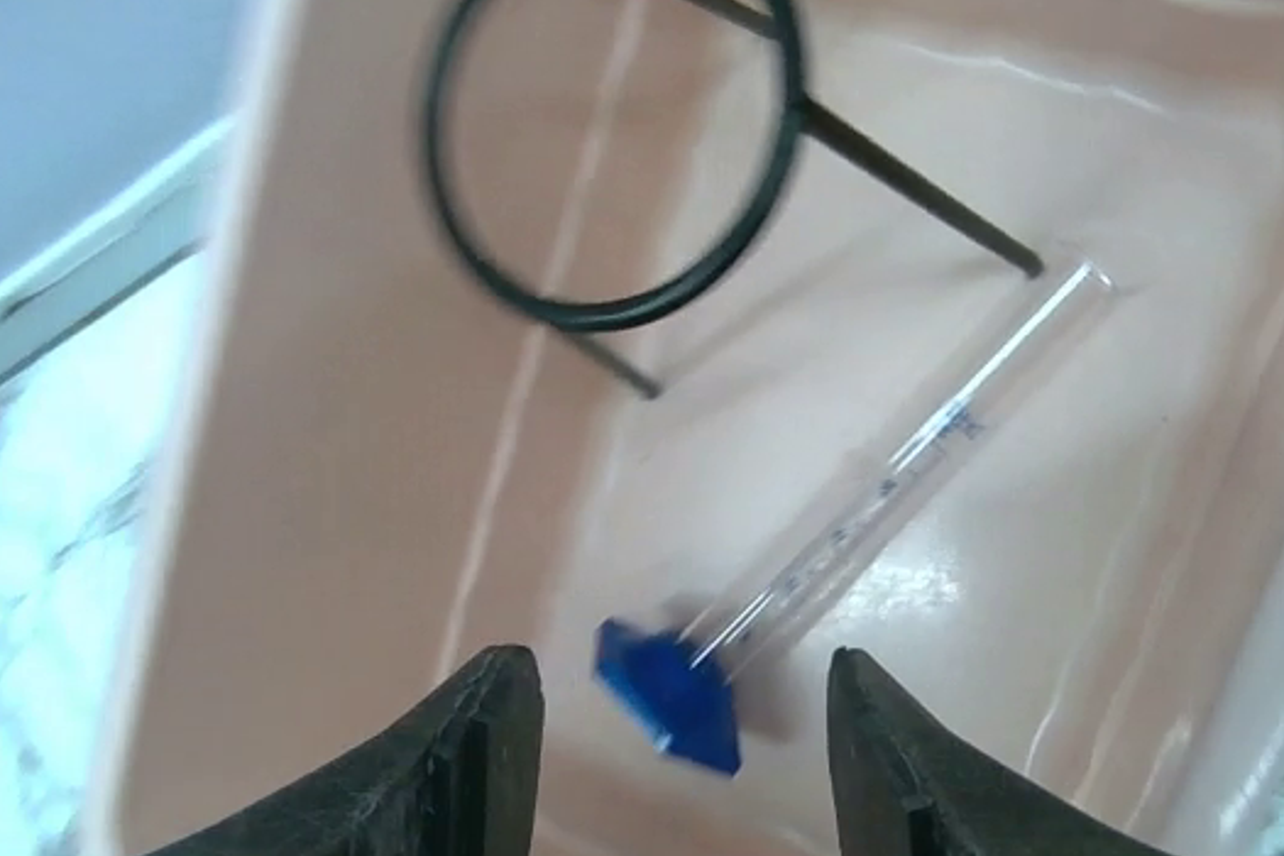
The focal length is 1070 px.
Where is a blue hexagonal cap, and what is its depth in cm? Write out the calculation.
Location: (671, 690)
Edges: (615, 620), (738, 765)
Apparent span = sqrt((738 - 615)**2 + (765 - 620)**2) = 190 px
True span ~ 5.6 cm
Depth = focal length * true span / apparent span = 1070 * 5.6 / 190 = 31.5 cm
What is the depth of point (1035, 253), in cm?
28.5
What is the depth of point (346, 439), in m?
0.26
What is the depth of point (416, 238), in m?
0.26
